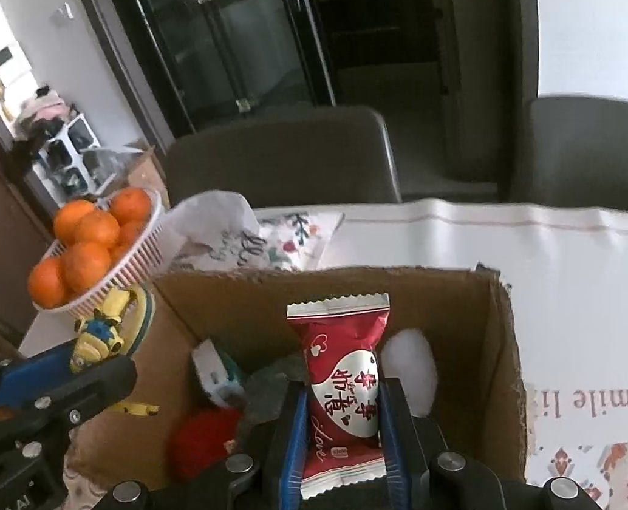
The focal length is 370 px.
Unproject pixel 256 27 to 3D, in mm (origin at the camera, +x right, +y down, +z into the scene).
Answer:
(-226, -853, 1199)

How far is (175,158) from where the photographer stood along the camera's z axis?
1.858ft

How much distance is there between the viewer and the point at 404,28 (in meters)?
2.525

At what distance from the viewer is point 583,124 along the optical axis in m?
0.388

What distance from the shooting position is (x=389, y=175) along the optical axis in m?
0.467

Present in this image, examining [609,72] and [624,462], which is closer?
[624,462]

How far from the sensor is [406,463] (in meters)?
0.072

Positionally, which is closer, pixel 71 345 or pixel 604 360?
pixel 71 345

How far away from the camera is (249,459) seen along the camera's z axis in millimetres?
77

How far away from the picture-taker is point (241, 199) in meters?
0.361

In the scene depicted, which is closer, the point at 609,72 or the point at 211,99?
the point at 609,72

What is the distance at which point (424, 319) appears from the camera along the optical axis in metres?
0.213

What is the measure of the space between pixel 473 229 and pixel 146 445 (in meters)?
0.396

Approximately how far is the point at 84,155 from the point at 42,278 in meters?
1.422

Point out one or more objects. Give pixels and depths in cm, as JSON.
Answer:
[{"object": "red snack packet", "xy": [343, 374], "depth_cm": 11.0}, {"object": "red soft ball", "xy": [203, 438], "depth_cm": 23.5}, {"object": "minion", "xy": [103, 335], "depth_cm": 13.0}]

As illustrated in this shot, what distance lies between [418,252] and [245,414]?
0.864 ft

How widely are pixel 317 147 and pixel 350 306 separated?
0.390 meters

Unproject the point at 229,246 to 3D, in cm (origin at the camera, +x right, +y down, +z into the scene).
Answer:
(-9.1, -1.0, 39.5)
